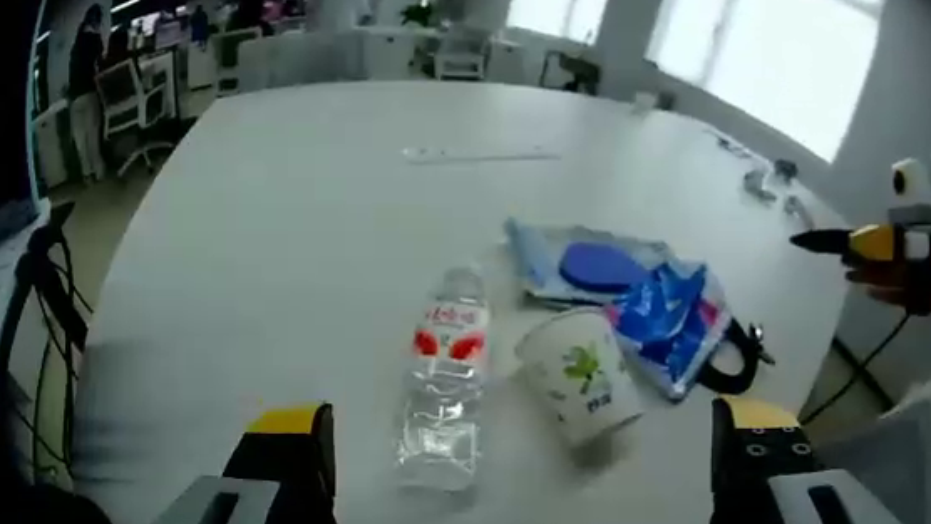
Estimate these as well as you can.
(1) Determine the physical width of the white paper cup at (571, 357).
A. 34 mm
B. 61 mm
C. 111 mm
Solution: B
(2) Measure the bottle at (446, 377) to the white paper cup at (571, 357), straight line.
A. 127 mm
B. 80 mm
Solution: B
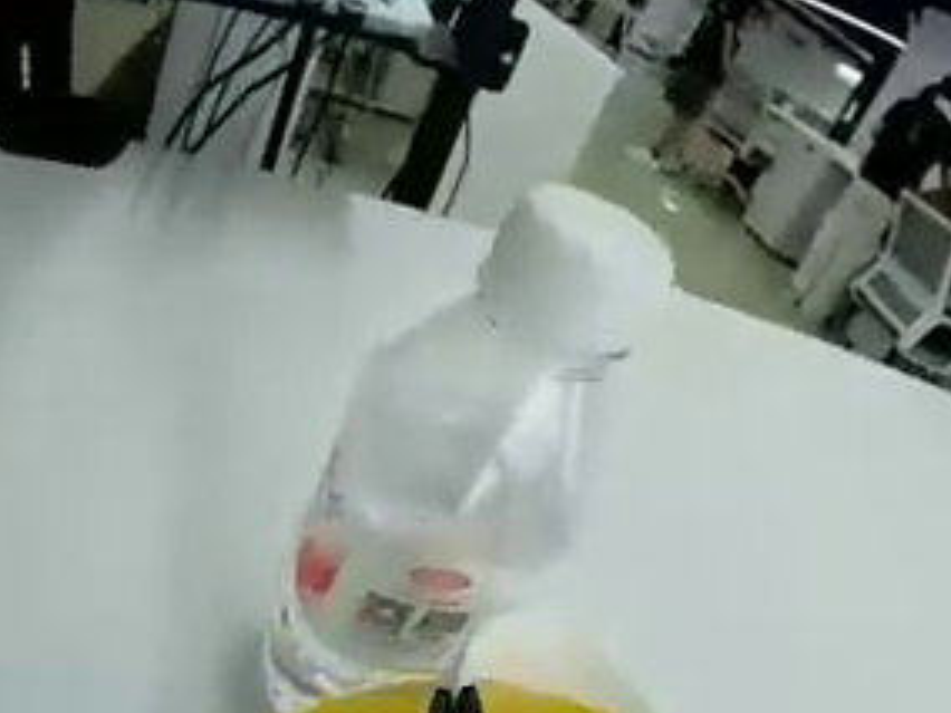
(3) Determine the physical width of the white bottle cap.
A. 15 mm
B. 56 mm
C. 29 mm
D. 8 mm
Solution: C
